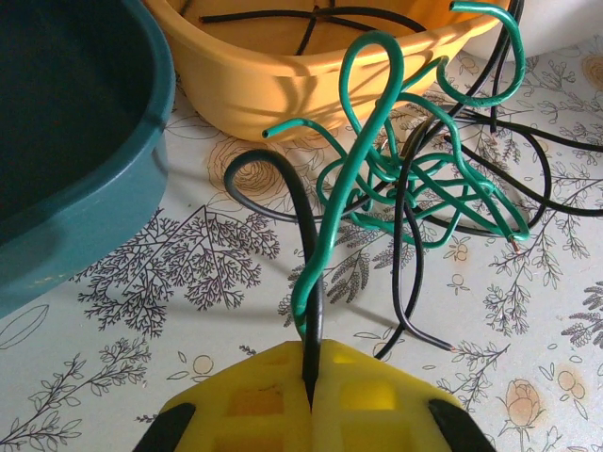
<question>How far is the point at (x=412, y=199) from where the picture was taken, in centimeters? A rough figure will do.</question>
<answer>about 17 cm</answer>
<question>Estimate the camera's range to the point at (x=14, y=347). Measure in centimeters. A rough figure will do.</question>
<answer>about 13 cm</answer>
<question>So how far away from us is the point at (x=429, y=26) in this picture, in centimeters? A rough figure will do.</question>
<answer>about 21 cm</answer>
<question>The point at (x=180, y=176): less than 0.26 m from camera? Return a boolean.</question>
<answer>true</answer>
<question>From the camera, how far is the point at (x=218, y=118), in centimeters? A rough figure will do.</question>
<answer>about 16 cm</answer>
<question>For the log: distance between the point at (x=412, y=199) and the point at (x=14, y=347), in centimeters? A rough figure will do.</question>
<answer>about 17 cm</answer>
